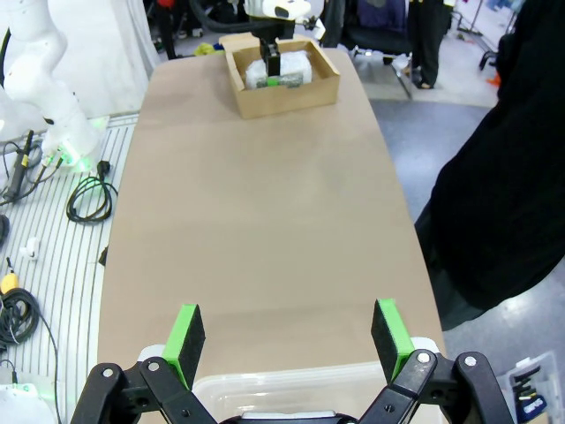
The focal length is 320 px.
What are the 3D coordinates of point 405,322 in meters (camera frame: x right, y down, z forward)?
(0.206, 0.175, 0.497)

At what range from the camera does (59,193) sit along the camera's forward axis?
2.594 ft

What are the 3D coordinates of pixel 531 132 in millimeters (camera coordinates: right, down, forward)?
(387, -134, 382)

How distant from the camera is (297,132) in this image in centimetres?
71.5

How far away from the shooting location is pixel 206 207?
61.2 centimetres

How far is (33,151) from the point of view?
877 millimetres

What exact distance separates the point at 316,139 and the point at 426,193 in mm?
1291

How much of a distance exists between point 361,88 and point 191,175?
508 millimetres

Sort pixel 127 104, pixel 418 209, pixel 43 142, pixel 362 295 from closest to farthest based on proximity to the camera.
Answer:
1. pixel 362 295
2. pixel 43 142
3. pixel 418 209
4. pixel 127 104

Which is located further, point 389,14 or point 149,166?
point 389,14

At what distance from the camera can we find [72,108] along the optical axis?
2.355ft

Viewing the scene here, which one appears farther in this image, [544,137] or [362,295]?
[362,295]

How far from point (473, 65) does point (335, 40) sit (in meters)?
1.617

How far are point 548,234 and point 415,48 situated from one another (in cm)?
217.7

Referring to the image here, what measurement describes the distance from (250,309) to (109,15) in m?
1.755

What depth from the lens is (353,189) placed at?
2.083ft

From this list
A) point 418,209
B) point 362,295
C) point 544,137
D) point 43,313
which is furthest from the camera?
point 418,209

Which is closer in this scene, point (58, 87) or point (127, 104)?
point (58, 87)

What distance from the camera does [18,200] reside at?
30.93 inches

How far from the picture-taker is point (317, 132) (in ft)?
2.348

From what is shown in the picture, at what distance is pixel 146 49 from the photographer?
1898 mm

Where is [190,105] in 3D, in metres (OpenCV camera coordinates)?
(-0.238, -0.289, 0.766)

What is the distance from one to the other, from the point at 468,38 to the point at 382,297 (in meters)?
3.811
